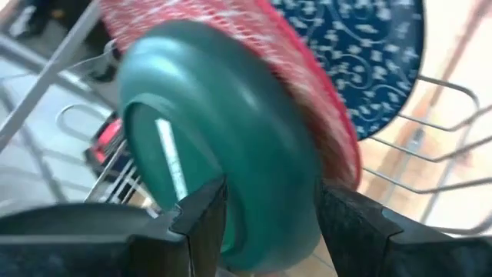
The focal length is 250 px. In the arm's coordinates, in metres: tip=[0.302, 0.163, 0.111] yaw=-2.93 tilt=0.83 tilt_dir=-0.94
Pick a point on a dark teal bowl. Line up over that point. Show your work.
Dark teal bowl: pixel (231, 131)
Spot straight below the gripper: (271, 184)
Error right in the picture ≈ -0.008 m
Error up in the picture ≈ 0.018 m
Picture right, in the arm's axes = (cos(yaw), sin(yaw)) = (cos(-2.93), sin(-2.93)) = (-0.978, -0.210)
Picture up, in the arm's axes = (-sin(yaw), cos(yaw)) = (0.210, -0.978)
Move = error right × picture right + error up × picture up = -0.008 × (-0.978, -0.210) + 0.018 × (0.210, -0.978) = (0.012, -0.016) m
New position = tip + move = (0.302, 0.163) + (0.012, -0.016) = (0.314, 0.147) m
Distance to move = √(0.012² + (-0.016)²) = 0.02000 m
Lined up to begin with (within 0.02 m)? 0.02000 ≥ 0.02, so no
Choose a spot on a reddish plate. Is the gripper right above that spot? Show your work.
Reddish plate: pixel (315, 108)
Spot straight below the gripper: (271, 184)
Error right in the picture ≈ 0.023 m
Error up in the picture ≈ 0.028 m
Picture right, in the arm's axes = (cos(yaw), sin(yaw)) = (cos(-2.93), sin(-2.93)) = (-0.978, -0.210)
Picture up, in the arm's axes = (-sin(yaw), cos(yaw)) = (0.210, -0.978)
Move = error right × picture right + error up × picture up = 0.023 × (-0.978, -0.210) + 0.028 × (0.210, -0.978) = (-0.017, -0.032) m
New position = tip + move = (0.302, 0.163) + (-0.017, -0.032) = (0.285, 0.131) m
Distance to move = √((-0.017)² + (-0.032)²) = 0.036 m
Lined up (within 0.02 m)? 0.036 ≥ 0.02, so no
